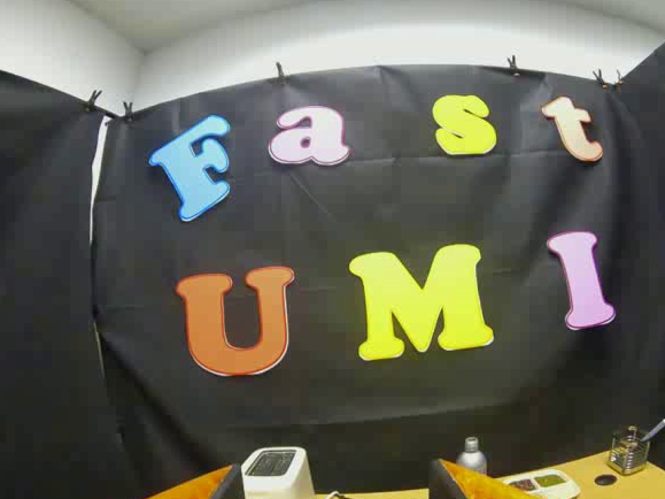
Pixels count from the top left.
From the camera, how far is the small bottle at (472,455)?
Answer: 53.5 cm
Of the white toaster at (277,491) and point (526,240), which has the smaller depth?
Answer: the white toaster at (277,491)
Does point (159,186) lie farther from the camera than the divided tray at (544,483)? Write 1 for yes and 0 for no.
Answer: 1
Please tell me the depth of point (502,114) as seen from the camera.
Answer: 103.3 cm
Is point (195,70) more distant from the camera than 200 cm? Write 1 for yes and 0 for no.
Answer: 0
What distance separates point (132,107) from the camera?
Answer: 140.5 cm
